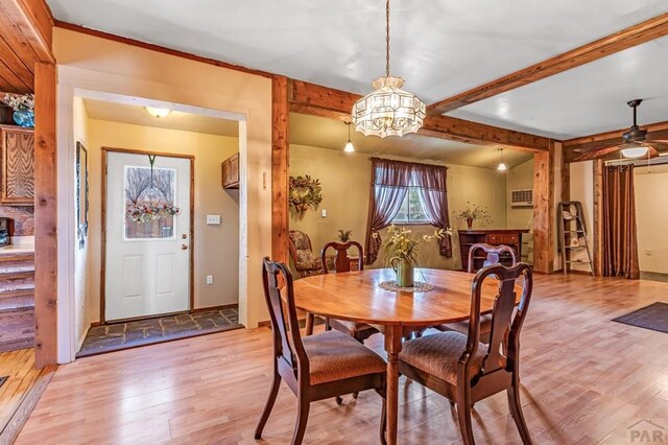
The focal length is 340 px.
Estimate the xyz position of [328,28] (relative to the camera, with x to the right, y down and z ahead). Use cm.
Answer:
(-5, -152, 269)

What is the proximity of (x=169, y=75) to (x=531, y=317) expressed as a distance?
4458 mm

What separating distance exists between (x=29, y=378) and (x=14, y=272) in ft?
3.34

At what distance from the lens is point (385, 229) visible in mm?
6543

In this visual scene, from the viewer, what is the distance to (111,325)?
377 cm

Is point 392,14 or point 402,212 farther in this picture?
point 402,212

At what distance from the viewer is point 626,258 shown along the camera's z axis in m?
6.23

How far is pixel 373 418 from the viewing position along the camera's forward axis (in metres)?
1.97

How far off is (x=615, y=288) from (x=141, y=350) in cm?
648

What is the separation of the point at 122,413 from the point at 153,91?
8.05 ft

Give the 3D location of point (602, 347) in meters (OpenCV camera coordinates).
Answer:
(2.35, 1.09, 3.00)

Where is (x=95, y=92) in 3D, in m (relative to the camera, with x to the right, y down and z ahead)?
(-1.91, -1.04, 2.73)

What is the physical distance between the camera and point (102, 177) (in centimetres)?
383

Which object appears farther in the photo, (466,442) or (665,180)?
(665,180)

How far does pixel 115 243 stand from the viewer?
394 cm

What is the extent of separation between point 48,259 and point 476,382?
9.80ft

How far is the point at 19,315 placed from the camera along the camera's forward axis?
2.90 meters

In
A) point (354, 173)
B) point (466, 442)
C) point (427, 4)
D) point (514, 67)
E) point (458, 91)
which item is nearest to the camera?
point (466, 442)

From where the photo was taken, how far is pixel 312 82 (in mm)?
3779

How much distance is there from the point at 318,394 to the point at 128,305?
11.0 feet

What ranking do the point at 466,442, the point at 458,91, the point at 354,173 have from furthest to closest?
the point at 354,173 → the point at 458,91 → the point at 466,442

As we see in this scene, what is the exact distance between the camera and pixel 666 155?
564 cm

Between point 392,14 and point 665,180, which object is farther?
point 665,180
